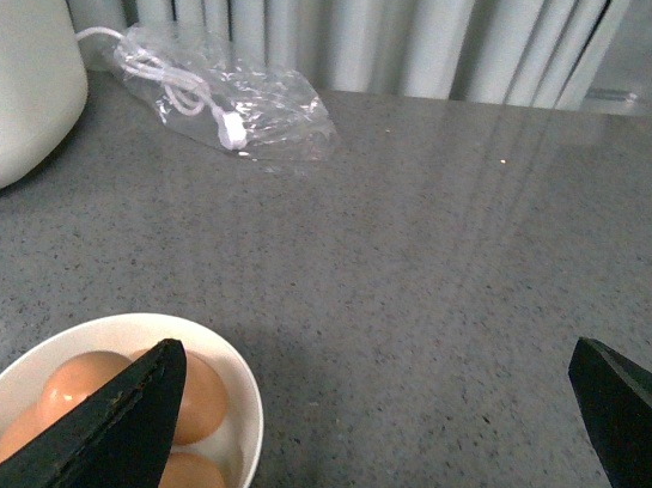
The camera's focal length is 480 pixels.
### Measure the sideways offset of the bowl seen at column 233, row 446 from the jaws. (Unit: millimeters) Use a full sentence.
Centering the tool tip on the bowl seen at column 233, row 446 calls for a sideways translation of 50 millimeters left.

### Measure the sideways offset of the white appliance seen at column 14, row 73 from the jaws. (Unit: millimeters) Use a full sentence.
Centering the tool tip on the white appliance seen at column 14, row 73 calls for a sideways translation of 217 millimeters left.

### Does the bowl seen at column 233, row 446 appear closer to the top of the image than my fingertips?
No.

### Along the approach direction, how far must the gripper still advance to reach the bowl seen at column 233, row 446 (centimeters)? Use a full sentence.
The approach depth from the fingertips to the bowl seen at column 233, row 446 is about 6.2 centimeters.

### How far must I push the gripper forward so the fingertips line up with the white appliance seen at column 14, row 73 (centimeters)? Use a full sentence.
Along where the gripper points, the separation between its tips and the white appliance seen at column 14, row 73 is 25.1 centimeters.

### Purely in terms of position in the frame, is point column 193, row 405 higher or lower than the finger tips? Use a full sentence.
Point column 193, row 405 is lower in the frame.

